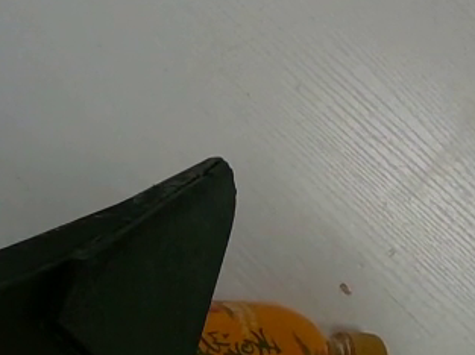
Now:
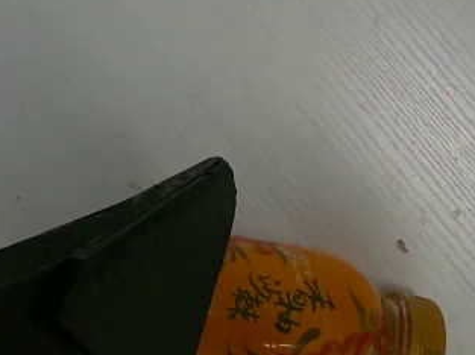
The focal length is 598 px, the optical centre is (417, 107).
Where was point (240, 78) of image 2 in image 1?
[179, 155]
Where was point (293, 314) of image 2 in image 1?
out of view
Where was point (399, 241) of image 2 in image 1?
[342, 285]
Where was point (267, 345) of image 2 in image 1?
out of view
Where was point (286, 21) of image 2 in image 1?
[216, 99]
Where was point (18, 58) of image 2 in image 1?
out of view
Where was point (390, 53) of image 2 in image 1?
[315, 116]
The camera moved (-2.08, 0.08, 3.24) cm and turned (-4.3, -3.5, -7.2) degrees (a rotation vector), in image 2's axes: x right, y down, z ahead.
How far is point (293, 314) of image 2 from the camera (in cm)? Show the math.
Match in image 1: out of view, so can't triangulate
Depth by eye ≈ 20.4 cm
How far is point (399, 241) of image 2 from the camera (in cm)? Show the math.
Match in image 1: (342, 285)
Lens distortion: small
Without the rotation = (342, 285) rotated by (4.3, 3.5, 7.2) degrees = (361, 228)
Parallax in x = 361 − 399 = -38 px
Pixels from centre = 361 − 417 = -56 px
Depth = (focal length × move right − pixels from centre × move ahead) / parallax = (598 × (-2.08) − (-56) × 3.24) / (-38) = (-1243.84 − (-181.44)) / (-38) = -1062.4 / (-38) = 28.0 cm
